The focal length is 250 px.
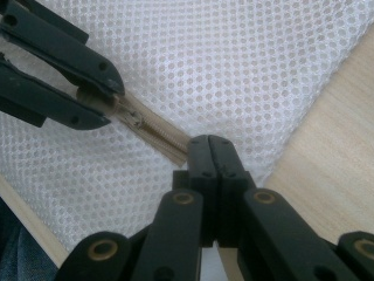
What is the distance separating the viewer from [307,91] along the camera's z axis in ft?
0.354

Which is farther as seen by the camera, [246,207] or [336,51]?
[336,51]

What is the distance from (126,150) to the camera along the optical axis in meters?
0.113

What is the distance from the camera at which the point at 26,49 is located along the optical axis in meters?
0.077

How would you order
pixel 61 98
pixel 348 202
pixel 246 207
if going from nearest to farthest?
pixel 246 207 → pixel 61 98 → pixel 348 202

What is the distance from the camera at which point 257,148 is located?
10.7 cm

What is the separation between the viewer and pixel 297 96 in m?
0.108

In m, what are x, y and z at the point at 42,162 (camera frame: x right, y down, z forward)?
(-0.068, 0.010, 0.118)

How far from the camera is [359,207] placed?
0.104m

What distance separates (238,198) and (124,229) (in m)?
0.052

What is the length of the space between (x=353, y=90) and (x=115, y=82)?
98 millimetres

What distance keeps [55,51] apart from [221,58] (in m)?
0.069

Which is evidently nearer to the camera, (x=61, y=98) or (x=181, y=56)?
(x=61, y=98)

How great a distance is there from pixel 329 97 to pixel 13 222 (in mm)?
248

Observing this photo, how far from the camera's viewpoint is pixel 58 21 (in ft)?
0.284

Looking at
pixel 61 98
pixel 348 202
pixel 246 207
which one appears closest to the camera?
pixel 246 207

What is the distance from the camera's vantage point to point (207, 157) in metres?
0.080

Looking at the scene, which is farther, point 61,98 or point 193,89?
point 193,89

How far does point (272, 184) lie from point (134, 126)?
65mm

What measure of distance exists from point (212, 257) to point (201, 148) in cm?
3.8

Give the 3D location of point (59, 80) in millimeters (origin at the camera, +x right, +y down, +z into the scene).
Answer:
(-63, -30, 123)

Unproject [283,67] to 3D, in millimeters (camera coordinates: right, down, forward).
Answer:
(42, -32, 111)

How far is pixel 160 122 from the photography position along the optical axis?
11.3cm
